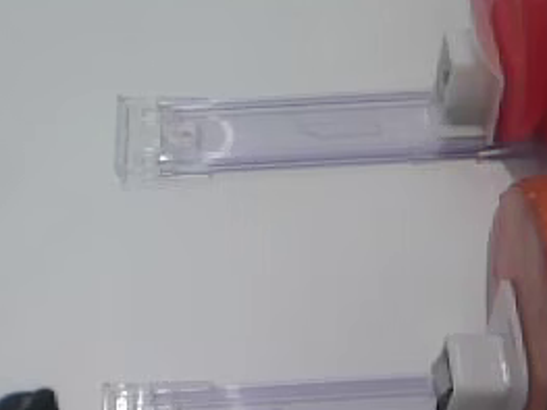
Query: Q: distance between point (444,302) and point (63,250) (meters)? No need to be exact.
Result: 0.14 m
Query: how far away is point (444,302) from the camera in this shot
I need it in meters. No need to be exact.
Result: 0.36 m
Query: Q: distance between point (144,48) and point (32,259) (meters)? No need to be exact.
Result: 0.11 m
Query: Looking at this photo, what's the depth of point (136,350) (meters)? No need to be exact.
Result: 0.35 m
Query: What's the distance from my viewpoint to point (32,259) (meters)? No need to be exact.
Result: 0.37 m
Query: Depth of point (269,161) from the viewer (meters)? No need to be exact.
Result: 0.40 m
